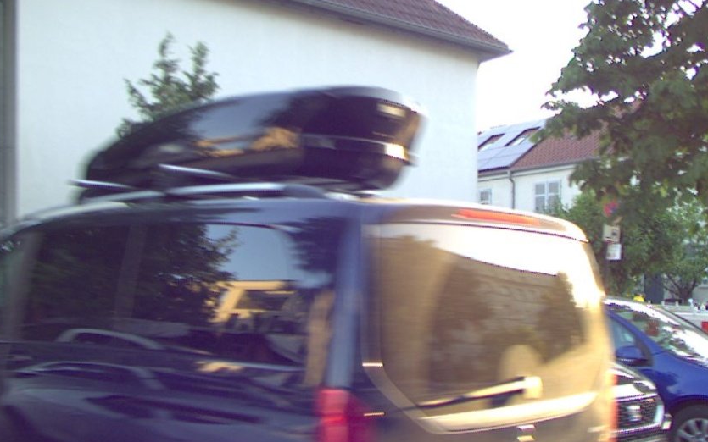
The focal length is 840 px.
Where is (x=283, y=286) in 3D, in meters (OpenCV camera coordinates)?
(-0.25, 0.22, 2.89)

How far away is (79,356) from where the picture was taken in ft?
12.3

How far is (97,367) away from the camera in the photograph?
368 centimetres

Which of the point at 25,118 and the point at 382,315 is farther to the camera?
the point at 25,118

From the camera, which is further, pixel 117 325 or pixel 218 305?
pixel 117 325

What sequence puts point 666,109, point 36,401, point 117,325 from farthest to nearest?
point 666,109 > point 36,401 > point 117,325

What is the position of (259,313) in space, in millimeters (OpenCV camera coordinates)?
(-341, 319, 2963)

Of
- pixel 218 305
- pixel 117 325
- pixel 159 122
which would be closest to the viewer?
pixel 218 305

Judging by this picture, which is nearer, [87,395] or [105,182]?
[87,395]

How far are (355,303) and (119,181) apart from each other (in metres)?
2.27

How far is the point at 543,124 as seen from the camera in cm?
1051

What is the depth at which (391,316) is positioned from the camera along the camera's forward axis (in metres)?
2.82

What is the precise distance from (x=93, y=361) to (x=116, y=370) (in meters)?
0.21

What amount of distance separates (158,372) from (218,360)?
37cm

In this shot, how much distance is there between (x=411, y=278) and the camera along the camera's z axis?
2841 millimetres

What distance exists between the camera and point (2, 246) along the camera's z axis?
15.9 ft

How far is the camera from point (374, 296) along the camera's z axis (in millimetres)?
2707

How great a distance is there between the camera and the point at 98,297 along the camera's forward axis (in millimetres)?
3685

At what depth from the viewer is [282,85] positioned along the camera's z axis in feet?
12.5

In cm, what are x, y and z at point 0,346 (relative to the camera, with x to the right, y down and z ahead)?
(-192, 65, 445)

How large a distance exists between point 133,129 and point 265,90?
99cm

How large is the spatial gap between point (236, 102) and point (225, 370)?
1.43 metres

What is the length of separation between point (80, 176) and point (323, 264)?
2040mm
